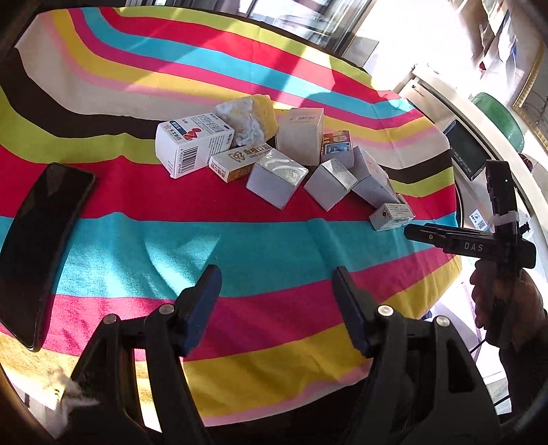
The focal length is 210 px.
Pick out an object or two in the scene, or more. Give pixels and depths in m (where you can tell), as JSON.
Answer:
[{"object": "black phone", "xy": [41, 246]}, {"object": "small box", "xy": [390, 215], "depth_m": 0.242}, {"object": "red heart", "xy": [189, 135], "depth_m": 0.162}, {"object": "washing machine", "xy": [469, 157]}, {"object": "grey box", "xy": [274, 178], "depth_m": 0.189}]

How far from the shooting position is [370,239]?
246 millimetres

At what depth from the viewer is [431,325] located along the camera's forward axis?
64mm

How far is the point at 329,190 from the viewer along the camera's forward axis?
223 mm

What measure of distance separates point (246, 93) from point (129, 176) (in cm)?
26.2

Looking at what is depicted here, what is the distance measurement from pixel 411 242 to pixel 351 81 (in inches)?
17.96

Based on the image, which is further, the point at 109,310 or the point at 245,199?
the point at 245,199

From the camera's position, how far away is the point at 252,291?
15.2cm

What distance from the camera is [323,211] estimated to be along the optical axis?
237 mm

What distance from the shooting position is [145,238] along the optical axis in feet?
0.450

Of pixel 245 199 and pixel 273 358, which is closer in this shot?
pixel 273 358

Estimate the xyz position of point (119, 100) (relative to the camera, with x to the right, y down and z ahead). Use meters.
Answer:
(-0.208, -0.162, 0.190)

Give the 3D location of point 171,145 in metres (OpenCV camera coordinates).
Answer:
(-0.087, -0.063, 0.155)

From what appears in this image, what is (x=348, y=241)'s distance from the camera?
0.229m

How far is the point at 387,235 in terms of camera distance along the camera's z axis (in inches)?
10.47

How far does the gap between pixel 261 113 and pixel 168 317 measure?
7.87 inches

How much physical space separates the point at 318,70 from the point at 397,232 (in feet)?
1.376

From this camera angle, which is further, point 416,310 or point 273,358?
point 416,310
